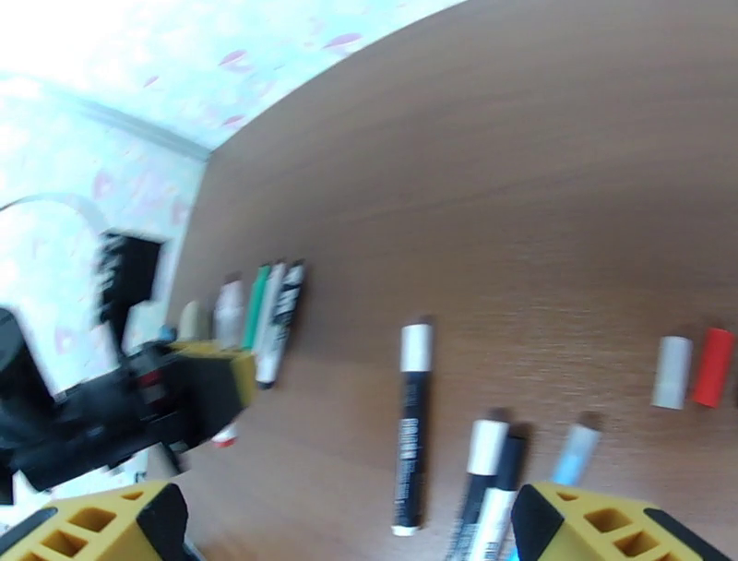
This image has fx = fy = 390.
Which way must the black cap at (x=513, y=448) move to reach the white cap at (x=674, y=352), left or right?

right

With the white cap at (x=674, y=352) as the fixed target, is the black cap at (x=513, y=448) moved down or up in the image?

up

